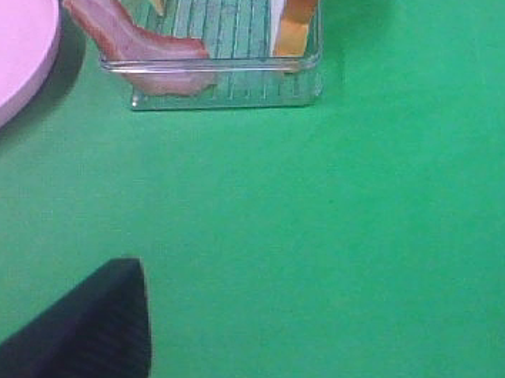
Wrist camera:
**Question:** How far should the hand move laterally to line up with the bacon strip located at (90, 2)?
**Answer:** left by 5.7 in

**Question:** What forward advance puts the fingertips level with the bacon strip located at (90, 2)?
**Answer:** 12.5 in

